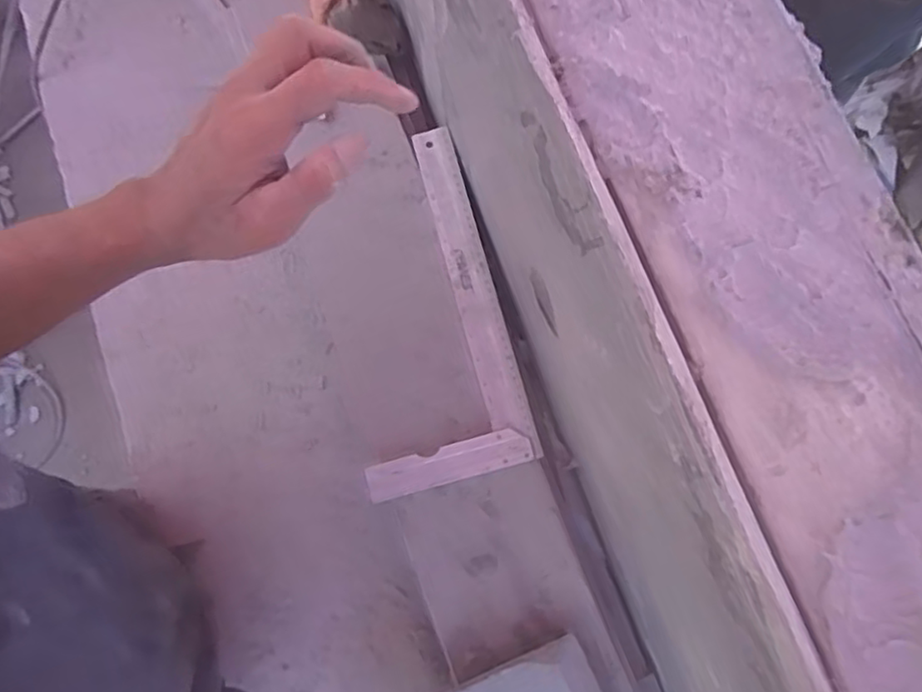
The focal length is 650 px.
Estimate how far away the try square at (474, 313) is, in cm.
63.4
